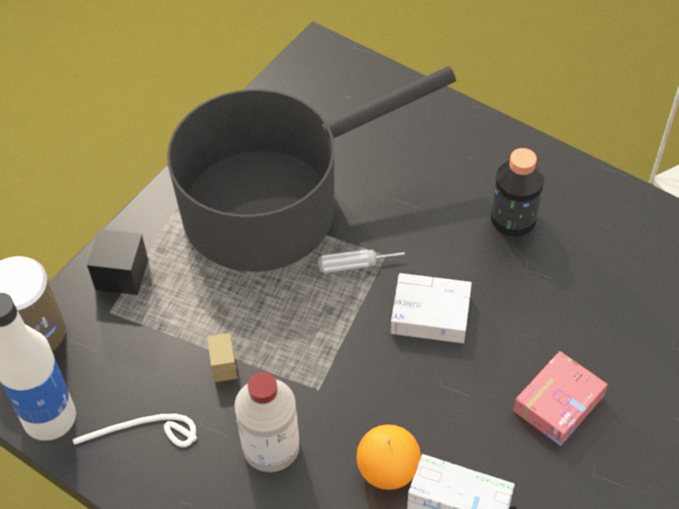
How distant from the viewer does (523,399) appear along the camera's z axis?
1312mm

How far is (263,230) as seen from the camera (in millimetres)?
1384

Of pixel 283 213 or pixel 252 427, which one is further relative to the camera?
pixel 283 213

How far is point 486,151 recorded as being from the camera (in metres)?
1.560

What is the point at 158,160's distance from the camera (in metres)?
2.571

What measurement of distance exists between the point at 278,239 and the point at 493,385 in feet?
0.995

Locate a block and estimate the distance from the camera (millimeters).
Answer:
[118,261], 1401 millimeters

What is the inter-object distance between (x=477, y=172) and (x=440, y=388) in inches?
12.79

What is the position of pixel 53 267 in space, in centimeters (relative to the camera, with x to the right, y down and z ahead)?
(-58.1, 2.7, 241.1)

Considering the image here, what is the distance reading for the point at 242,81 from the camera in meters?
2.705

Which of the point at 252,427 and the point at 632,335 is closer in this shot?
the point at 252,427

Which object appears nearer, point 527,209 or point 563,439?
point 563,439

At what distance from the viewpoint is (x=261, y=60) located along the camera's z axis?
2.741 meters

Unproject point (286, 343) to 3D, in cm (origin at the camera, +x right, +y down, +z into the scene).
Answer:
(-6.2, 10.4, 139.4)

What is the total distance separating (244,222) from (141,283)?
16.9 cm

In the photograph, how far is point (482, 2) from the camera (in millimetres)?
2842

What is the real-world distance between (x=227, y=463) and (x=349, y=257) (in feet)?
0.970

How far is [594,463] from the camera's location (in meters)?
1.298

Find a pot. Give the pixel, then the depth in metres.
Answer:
(266, 172), 1.540 metres
